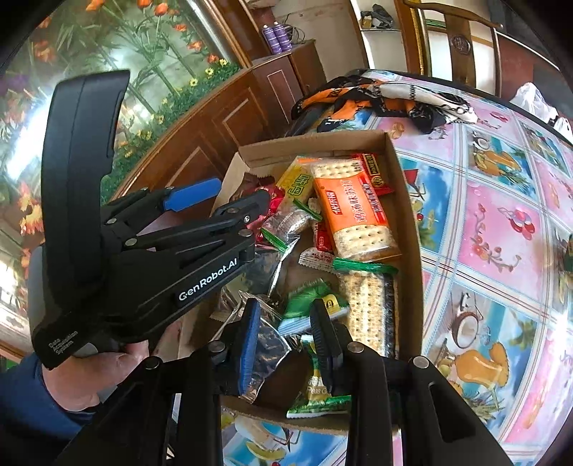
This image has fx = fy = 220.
Prompt: In three-dimensional space, how far apart are the point at (x=248, y=334) and the point at (x=165, y=124)?
Response: Just about 98.6 cm.

Prompt: what is distance of the point at (x=264, y=228) to the camera
Response: Depth: 20.8 cm.

Prompt: i need the depth for the point at (x=409, y=103)
Response: I'd estimate 26.4 cm.

